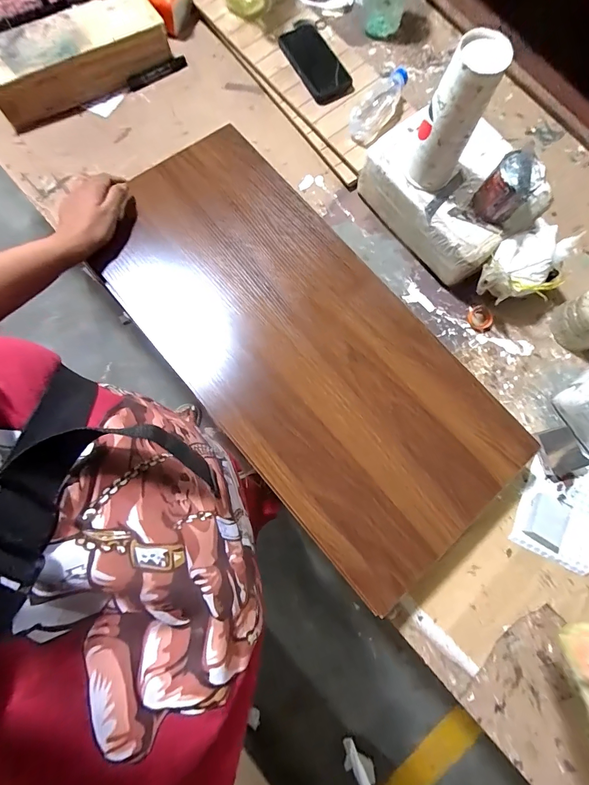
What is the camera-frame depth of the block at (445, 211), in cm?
61.2
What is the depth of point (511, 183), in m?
0.488
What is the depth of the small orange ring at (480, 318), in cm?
61.8
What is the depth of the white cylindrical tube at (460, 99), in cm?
48.5
